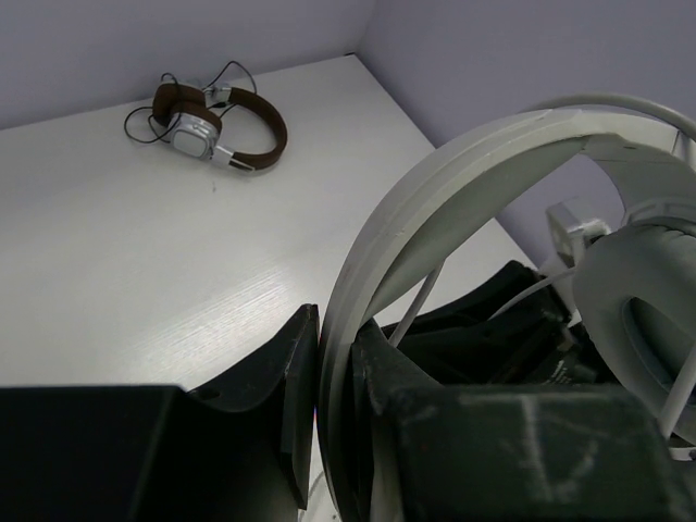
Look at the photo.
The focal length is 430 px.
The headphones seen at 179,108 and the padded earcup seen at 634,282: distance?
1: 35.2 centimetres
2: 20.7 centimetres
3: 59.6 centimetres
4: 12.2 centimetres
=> 3
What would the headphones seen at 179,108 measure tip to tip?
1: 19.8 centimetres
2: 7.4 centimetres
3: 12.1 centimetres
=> 1
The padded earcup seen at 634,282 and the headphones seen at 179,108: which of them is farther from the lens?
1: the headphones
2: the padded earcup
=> 1
